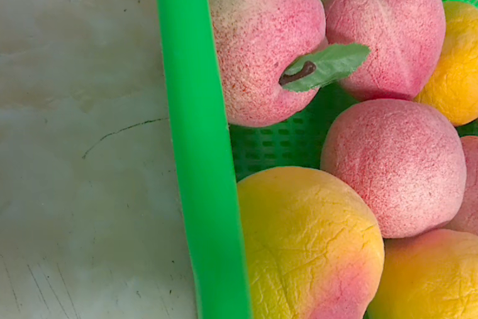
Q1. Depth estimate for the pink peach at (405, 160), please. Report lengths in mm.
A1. 197 mm.

